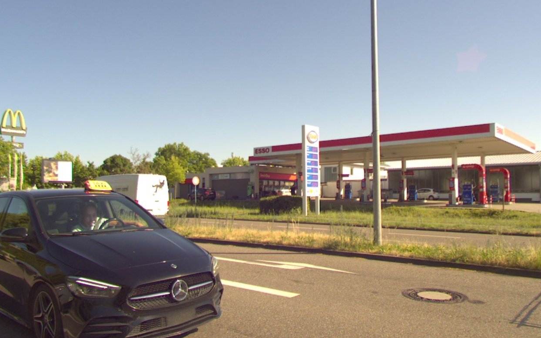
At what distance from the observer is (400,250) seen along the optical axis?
362 inches

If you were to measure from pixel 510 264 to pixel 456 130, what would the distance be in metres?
27.4

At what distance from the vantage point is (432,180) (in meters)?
57.2

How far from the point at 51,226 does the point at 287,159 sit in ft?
138

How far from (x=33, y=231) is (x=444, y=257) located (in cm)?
711

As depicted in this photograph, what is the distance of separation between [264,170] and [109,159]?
3098cm

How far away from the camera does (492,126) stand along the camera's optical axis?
3141cm

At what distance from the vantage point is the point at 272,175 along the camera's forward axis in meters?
57.7

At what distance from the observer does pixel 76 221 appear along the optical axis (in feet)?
19.8

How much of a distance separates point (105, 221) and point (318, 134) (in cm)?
2762

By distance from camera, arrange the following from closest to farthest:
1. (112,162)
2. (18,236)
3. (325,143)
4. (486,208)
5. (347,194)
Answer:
(18,236)
(486,208)
(325,143)
(347,194)
(112,162)

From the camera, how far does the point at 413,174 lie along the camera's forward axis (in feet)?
155

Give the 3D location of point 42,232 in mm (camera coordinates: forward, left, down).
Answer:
(4258, 2278, 617)

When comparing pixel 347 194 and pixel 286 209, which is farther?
pixel 347 194

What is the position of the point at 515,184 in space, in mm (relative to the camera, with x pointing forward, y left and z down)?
(51041, -28337, 1837)

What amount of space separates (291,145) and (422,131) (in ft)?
42.2

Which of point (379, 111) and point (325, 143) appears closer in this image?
point (379, 111)

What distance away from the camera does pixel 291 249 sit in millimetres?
10374

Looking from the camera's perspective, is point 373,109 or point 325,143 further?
point 325,143

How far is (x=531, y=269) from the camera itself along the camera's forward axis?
287 inches

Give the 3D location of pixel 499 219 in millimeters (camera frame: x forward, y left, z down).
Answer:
(24034, -12555, 2705)

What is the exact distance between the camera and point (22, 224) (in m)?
5.02

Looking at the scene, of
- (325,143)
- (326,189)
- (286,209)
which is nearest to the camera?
(286,209)
